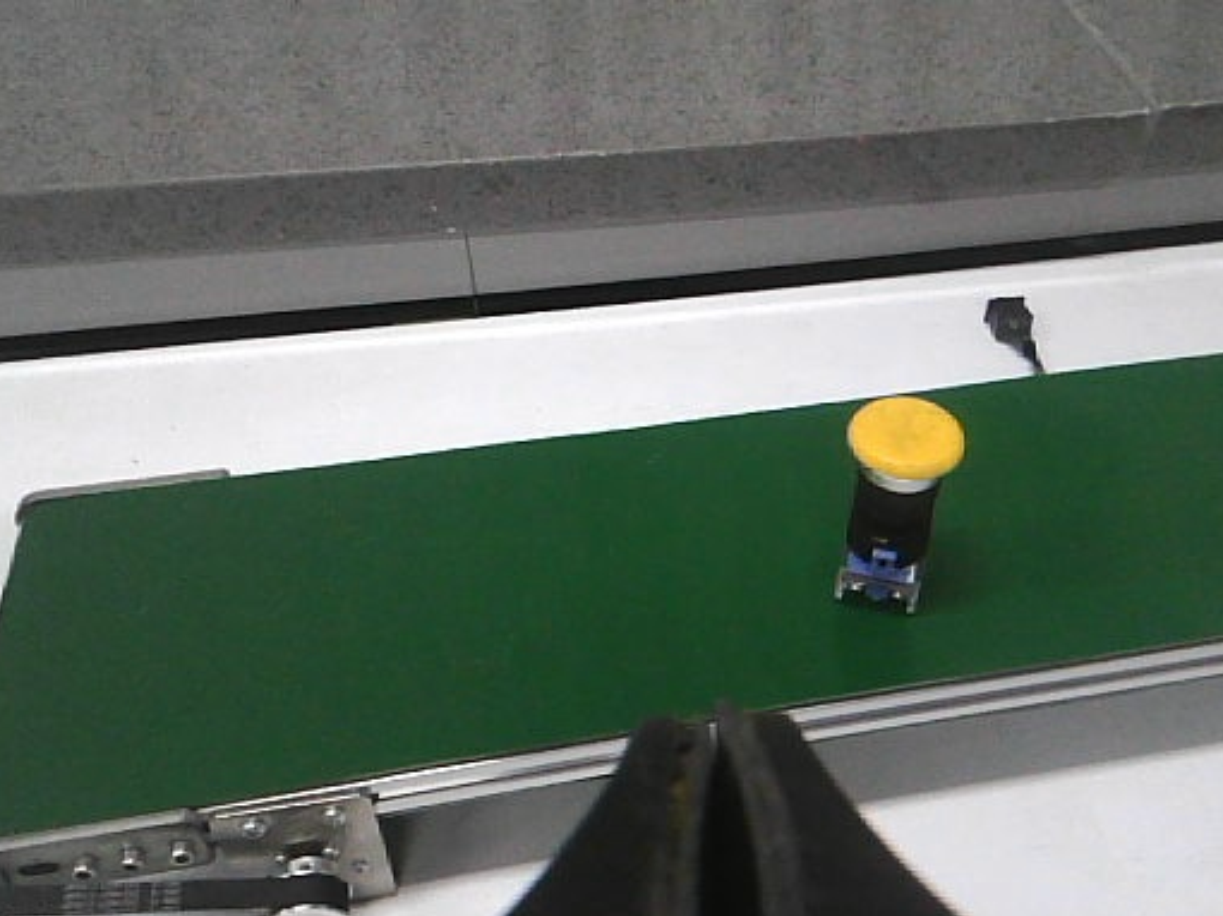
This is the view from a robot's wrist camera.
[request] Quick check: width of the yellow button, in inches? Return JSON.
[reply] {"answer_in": 1.4}
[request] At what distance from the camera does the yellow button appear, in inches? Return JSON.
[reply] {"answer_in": 14.3}
